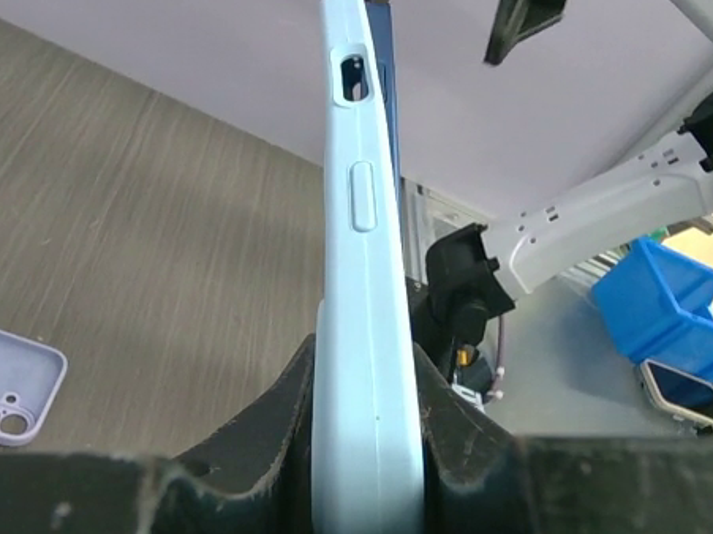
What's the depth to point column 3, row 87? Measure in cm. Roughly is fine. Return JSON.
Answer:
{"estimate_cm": 61}
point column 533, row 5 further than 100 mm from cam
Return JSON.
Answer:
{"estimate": true}
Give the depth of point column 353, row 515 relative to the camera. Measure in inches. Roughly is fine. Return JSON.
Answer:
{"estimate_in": 3}
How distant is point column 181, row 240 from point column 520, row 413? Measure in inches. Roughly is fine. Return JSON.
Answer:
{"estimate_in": 16}
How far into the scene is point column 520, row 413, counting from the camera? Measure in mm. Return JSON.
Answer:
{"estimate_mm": 674}
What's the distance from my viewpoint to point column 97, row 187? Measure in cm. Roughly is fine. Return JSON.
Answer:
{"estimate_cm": 59}
